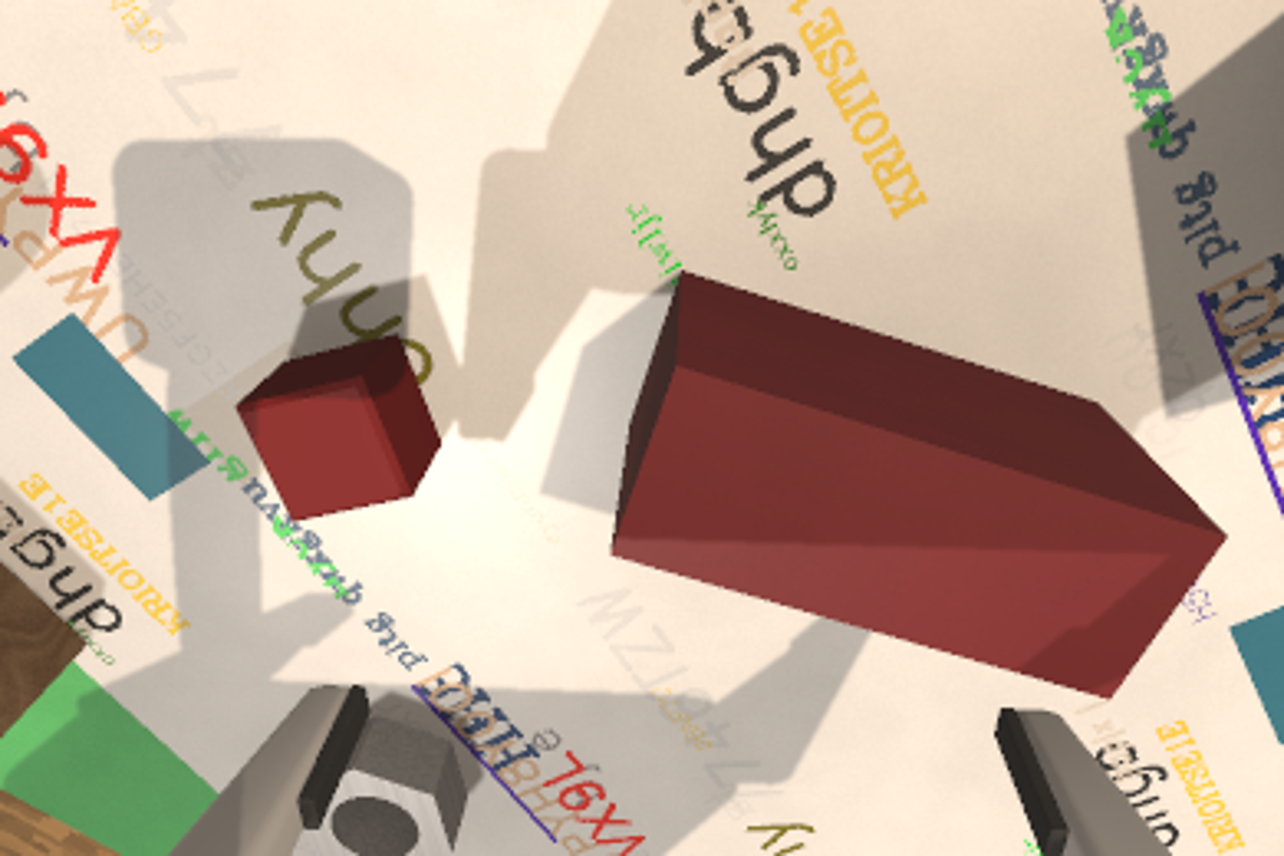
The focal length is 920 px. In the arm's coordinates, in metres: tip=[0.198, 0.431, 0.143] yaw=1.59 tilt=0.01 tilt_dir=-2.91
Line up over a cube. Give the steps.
Cube: pixel (344, 429)
Going straight down, the gripper lands at: (681, 537)
Error right in the image ≈ -0.057 m
Error up in the image ≈ 0.034 m
Image right, in the arm's axes = (cos(yaw), sin(yaw)) = (cos(1.59), sin(1.59)) = (-0.019, 1.000)
Image up, in the arm's axes = (-sin(yaw), cos(yaw)) = (-1.000, -0.019)
Move = error right · image right + error up · image up = -0.057 · (-0.019, 1.000) + 0.034 · (-1.000, -0.019) = (-0.033, -0.058) m
Goal = tip + move = (0.198, 0.431) + (-0.033, -0.058) = (0.165, 0.373) m
Length of the move = √((-0.033)² + (-0.058)²) = 0.067 m
Lined up before the move (within 0.02 m)? 0.067 ≥ 0.02, so no
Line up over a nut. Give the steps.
Nut: pixel (376, 824)
Going straight down, the gripper lands at: (681, 537)
Error right in the image ≈ -0.072 m
Error up in the image ≈ -0.079 m
Image right, in the arm's axes = (cos(yaw), sin(yaw)) = (cos(1.59), sin(1.59)) = (-0.019, 1.000)
Image up, in the arm's axes = (-sin(yaw), cos(yaw)) = (-1.000, -0.019)
Move = error right · image right + error up · image up = -0.072 · (-0.019, 1.000) + (-0.079) · (-1.000, -0.019) = (0.080, -0.070) m
Goal = tip + move = (0.198, 0.431) + (0.080, -0.070) = (0.278, 0.361) m
Length of the move = √(0.080² + (-0.070)²) = 0.106 m
Lined up before the move (within 0.02 m)? 0.106 ≥ 0.02, so no
